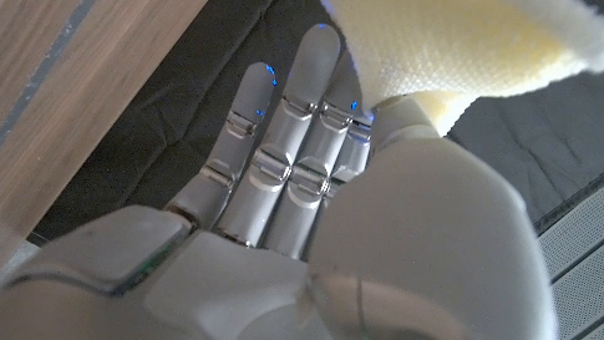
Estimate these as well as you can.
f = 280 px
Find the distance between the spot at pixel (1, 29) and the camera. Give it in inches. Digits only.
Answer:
8.2
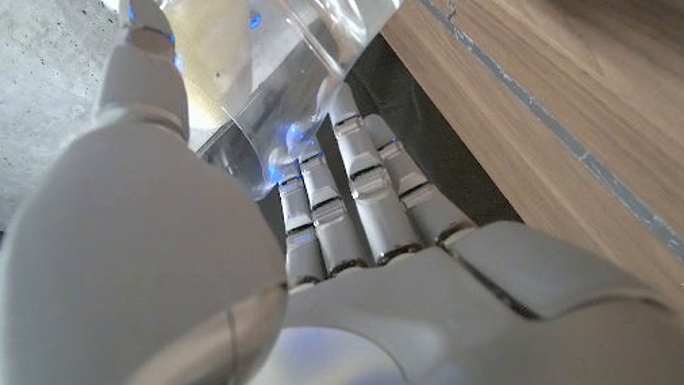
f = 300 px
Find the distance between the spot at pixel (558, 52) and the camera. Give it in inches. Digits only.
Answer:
8.9
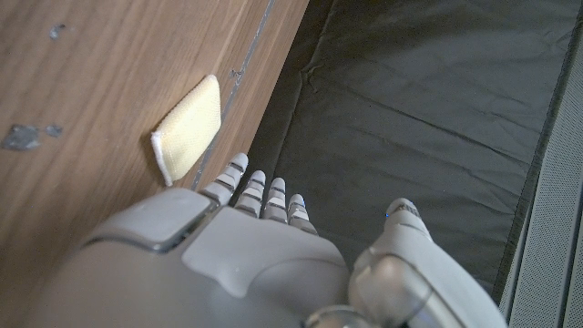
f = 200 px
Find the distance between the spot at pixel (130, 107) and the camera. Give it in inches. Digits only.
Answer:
6.0
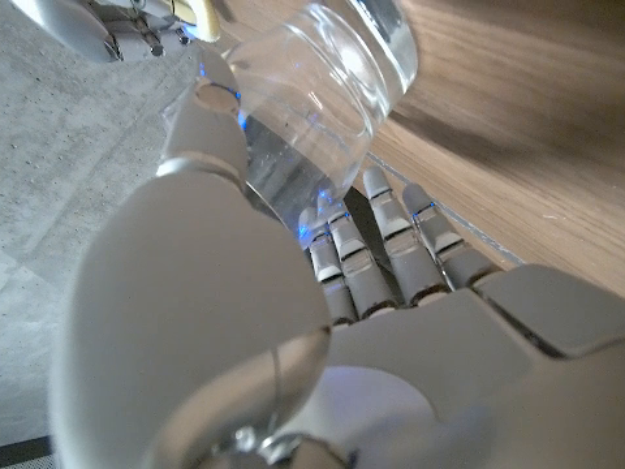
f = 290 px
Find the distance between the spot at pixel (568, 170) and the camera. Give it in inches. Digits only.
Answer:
4.7
